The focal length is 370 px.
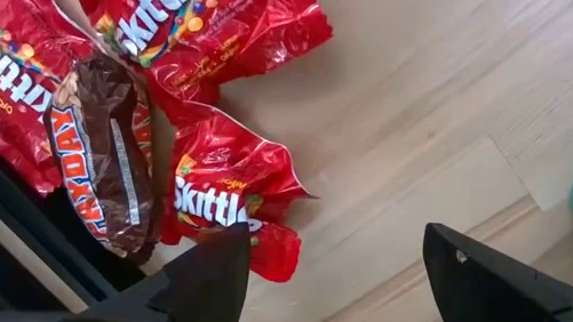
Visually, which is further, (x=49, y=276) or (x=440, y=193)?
(x=49, y=276)

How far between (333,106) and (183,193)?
72 mm

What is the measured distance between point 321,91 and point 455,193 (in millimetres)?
73

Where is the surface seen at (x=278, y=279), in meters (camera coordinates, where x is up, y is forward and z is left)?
(-0.048, 0.150, 0.003)

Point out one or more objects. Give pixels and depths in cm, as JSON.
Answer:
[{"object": "dark brown bar", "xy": [109, 157], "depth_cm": 14.8}]

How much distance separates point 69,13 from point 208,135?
0.261 ft

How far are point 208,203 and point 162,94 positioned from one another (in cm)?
4.9

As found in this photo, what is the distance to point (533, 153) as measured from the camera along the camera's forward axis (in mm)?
147

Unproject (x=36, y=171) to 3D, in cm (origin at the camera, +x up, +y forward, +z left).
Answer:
(-0.5, 17.7, 11.6)

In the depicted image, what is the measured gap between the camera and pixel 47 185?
0.177m

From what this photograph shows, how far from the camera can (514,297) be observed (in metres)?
0.064

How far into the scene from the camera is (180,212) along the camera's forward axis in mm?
159

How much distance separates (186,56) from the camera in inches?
5.65

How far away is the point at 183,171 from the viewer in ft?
0.519

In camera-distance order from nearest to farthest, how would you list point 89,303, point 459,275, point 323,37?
point 459,275 → point 323,37 → point 89,303

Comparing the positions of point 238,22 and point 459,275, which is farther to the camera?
point 238,22

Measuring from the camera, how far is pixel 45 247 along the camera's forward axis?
0.589 feet

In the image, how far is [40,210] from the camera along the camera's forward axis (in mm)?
176
